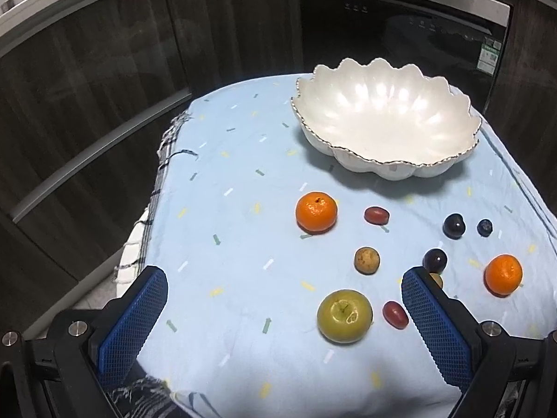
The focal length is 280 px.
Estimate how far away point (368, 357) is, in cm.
21.4
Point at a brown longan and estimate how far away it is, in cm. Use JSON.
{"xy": [366, 260], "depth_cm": 26.5}
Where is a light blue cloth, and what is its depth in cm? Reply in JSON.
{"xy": [241, 243], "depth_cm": 31.2}
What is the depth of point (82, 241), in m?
0.643
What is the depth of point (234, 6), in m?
0.646
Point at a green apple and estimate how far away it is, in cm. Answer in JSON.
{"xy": [344, 316], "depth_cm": 21.1}
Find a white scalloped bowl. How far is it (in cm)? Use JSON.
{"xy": [385, 122], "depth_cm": 43.8}
